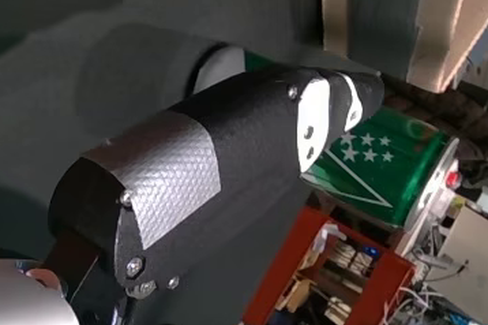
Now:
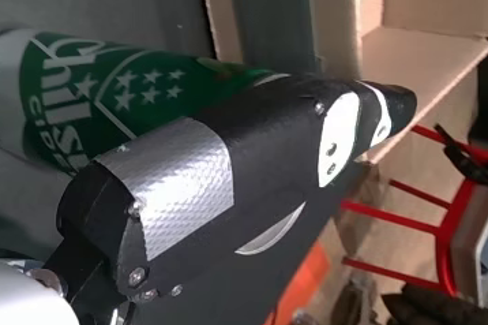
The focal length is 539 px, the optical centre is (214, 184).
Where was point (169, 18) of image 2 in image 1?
out of view
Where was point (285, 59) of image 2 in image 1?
[387, 20]
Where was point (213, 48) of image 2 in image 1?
out of view
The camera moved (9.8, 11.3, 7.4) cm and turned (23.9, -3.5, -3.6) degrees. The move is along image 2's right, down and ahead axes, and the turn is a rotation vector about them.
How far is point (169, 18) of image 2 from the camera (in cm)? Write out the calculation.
Same point in image 1: out of view, so can't triangulate
Depth by eye ≈ 27.8 cm
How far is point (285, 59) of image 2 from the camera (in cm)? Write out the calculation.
Same point in image 1: (387, 20)
Lens distortion: small
Corrected for the turn = (387, 20) rotated by (-23.9, 3.5, 3.6) degrees = (421, 261)
Parallax in y = 261 − 59 = 202 px
Pixels from centre = 261 − 184 = 77 px
Depth = (focal length × move down − pixels from centre × move ahead) ÷ parallax = (539 × 11.3 − 77 × 7.4) ÷ 202 = (6090.7 − 569.8) ÷ 202 = 5520.9 ÷ 202 = 27.3 cm
